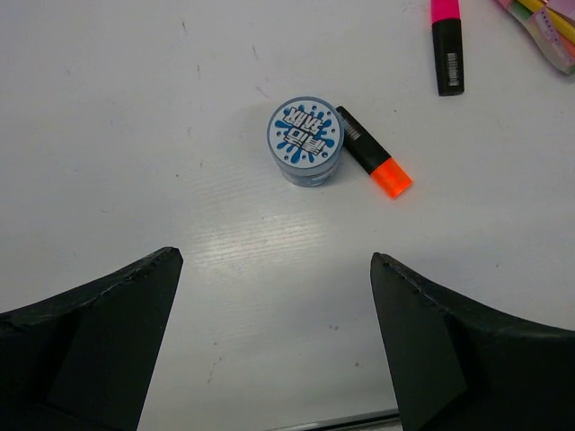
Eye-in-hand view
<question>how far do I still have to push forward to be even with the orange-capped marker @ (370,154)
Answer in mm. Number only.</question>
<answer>179</answer>
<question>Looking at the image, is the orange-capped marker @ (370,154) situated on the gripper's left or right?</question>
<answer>right</answer>
